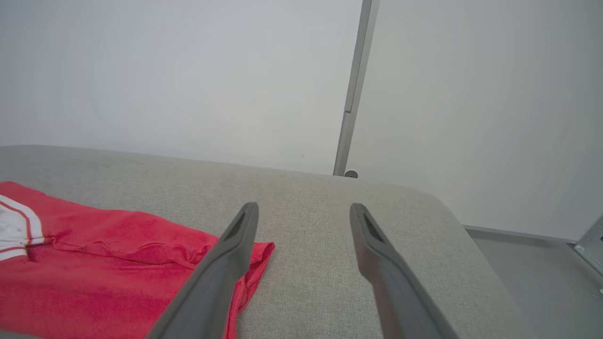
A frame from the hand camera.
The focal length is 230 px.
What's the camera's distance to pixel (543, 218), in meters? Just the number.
0.766
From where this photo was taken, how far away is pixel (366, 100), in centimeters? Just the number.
64.0
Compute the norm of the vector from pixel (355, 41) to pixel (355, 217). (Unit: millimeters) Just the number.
580
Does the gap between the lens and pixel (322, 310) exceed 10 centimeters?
Yes
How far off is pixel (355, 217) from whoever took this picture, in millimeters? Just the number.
100
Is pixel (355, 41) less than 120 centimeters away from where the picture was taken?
Yes
